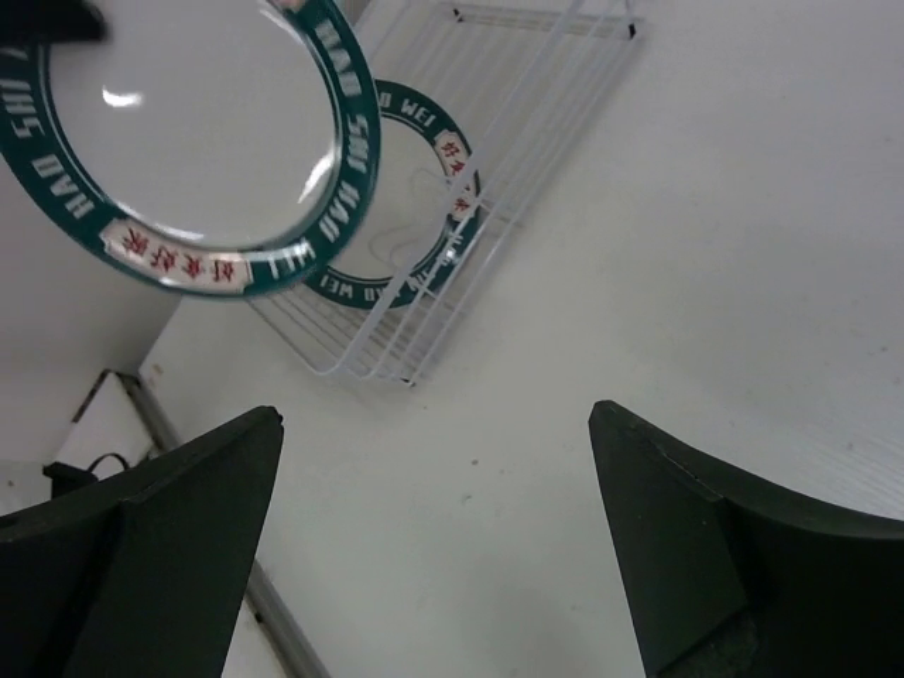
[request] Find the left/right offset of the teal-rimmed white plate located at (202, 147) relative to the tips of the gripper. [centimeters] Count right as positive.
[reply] -12.0
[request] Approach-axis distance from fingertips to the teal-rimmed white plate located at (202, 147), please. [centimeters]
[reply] 17.3
